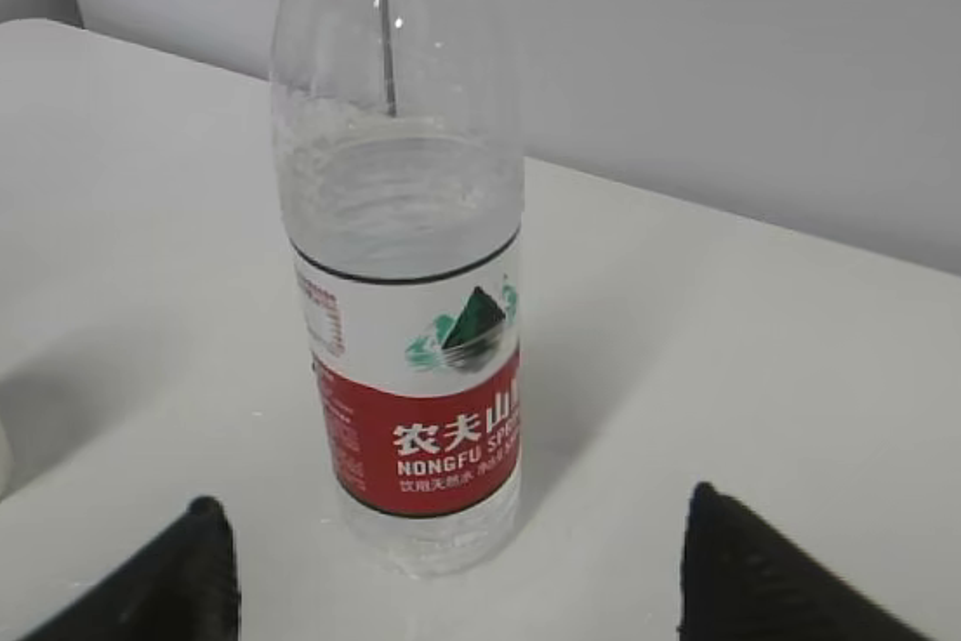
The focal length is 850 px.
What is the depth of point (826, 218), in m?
0.463
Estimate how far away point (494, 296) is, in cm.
22.6
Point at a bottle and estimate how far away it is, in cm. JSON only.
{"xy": [391, 79], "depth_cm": 19.0}
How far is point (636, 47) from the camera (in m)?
0.471
